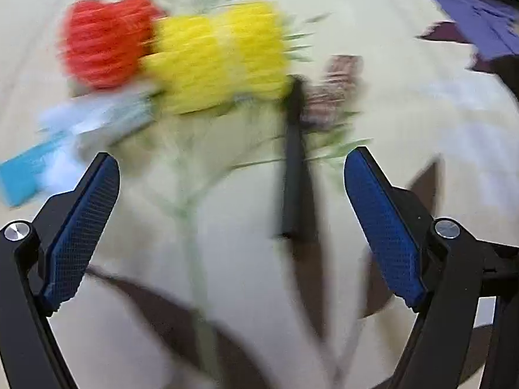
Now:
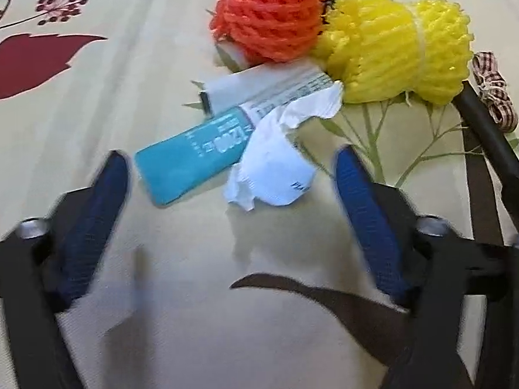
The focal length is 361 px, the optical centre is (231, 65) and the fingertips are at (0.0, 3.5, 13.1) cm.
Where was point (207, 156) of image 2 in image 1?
[38, 169]
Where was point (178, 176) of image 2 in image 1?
[20, 185]
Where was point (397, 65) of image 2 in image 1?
[207, 75]
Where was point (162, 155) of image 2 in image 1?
[9, 170]
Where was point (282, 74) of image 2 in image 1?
[111, 97]
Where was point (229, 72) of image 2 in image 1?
[69, 101]
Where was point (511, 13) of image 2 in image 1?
[390, 7]
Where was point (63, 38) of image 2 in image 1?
out of view
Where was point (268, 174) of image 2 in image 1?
[63, 180]
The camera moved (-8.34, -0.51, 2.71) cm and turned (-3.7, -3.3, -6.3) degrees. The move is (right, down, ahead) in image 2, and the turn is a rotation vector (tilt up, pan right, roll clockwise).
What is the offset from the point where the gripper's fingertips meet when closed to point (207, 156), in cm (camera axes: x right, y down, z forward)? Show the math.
Same point in image 1: (38, 169)
Lens distortion: too large to triangulate
Depth ≈ 14.3 cm
Right of the camera = (x - centre x) · depth / focal length = (207 - 231) · 14.3 / 361 = -1.0 cm
Down from the camera = (y - centre y) · depth / focal length = (156 - 65) · 14.3 / 361 = 3.6 cm
From the fingertips = (right, down, depth) - fingertips = (-1.0, 3.6, 14.3) - (0.0, 3.5, 13.1) = (-1.0, 0.1, 1.2) cm
Between the fingers? maybe
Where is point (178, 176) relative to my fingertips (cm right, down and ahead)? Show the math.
Same point in image 1: (20, 185)
Lens distortion: too large to triangulate
Depth ≈ 13.8 cm
Right of the camera ≈ -2.1 cm
Down from the camera ≈ 4.4 cm
From the fingertips = (right, down, depth) - fingertips = (-2.1, 4.4, 13.8) - (0.0, 3.5, 13.1) = (-2.1, 0.9, 0.7) cm
Between the fingers? maybe
